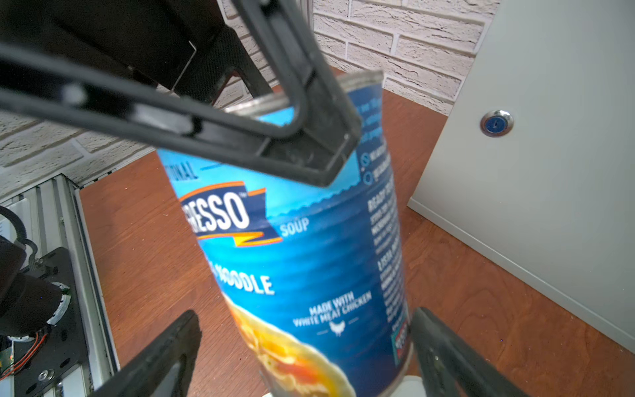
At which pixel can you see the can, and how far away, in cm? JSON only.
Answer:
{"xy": [309, 261], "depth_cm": 5.9}

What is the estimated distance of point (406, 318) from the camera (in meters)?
0.083

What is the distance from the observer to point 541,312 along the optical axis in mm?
272

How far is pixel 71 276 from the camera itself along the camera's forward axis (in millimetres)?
340

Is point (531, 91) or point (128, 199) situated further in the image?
point (128, 199)

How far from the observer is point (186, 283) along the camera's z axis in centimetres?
33.1

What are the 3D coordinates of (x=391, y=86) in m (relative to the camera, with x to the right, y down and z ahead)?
(0.235, -0.269, 0.598)

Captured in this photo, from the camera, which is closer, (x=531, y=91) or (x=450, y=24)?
(x=531, y=91)

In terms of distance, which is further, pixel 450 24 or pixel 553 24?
pixel 450 24

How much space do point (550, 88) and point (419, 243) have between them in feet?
0.714

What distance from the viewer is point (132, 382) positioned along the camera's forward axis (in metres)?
0.061

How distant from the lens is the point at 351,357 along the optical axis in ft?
0.228

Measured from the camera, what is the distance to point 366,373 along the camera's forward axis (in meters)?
0.072

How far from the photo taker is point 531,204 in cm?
23.7

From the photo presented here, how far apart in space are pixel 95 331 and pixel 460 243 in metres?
0.526

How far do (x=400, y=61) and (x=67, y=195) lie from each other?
795mm

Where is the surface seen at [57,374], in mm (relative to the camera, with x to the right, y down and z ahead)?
(-299, 206, 270)

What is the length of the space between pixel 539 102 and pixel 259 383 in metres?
0.379
